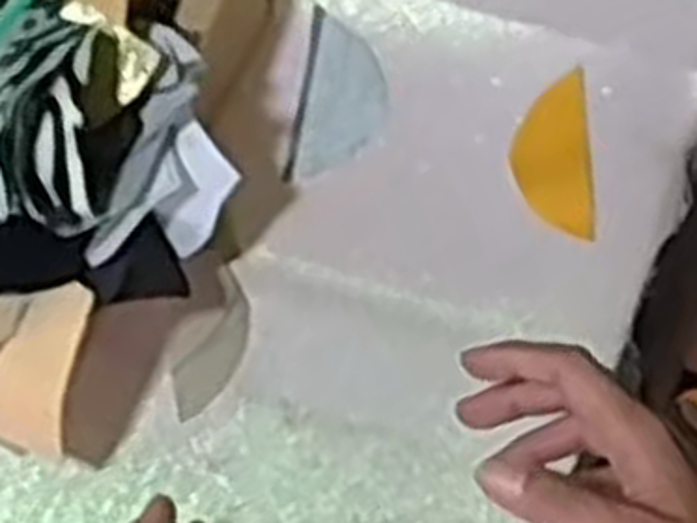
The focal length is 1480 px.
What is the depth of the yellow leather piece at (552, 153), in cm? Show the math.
Edges: (575, 68), (588, 241)
Actual size ≈ 10.7 cm
Size in pixels = √((588 − 575)² + (241 − 68)²) = 173 px
Depth = focal length × actual size / size in pixels = 1480 × 10.7 / 173 = 91.5 cm
